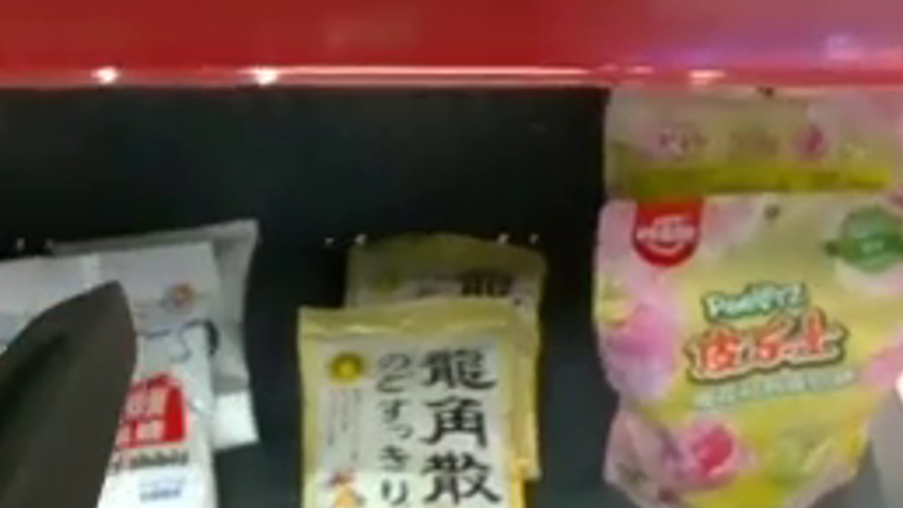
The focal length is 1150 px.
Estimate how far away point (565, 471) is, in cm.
70.1
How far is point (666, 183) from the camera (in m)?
0.624
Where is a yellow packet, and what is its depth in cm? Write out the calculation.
Position in the image: (407, 366)
Opposite edges: (304, 447), (511, 439)
Size in the image = √((511 - 304)² + (447 - 439)²) = 207 px
Actual size ≈ 12.2 cm
Depth = focal length × actual size / size in the image = 1150 × 12.2 / 207 = 67.8 cm
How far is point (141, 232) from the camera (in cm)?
78.8
